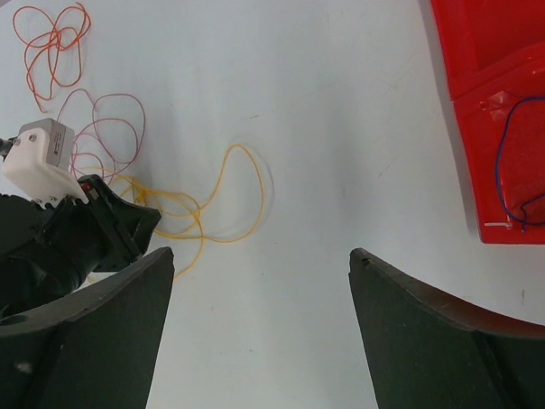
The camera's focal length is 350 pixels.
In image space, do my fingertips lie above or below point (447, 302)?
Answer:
above
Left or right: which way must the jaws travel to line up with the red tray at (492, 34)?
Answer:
right
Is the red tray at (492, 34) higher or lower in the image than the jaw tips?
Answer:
higher
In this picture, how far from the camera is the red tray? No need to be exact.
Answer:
30 cm
